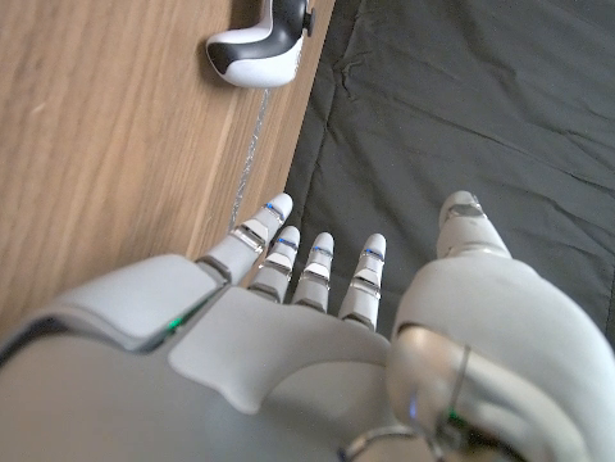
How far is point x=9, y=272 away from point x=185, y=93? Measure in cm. about 12.6 centimeters
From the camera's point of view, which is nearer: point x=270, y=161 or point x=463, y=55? point x=270, y=161
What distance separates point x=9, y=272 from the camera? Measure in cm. about 11.6 centimeters
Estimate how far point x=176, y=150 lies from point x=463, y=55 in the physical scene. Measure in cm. about 72.4 centimeters
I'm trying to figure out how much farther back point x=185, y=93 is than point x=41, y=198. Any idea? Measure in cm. about 7.1 centimeters
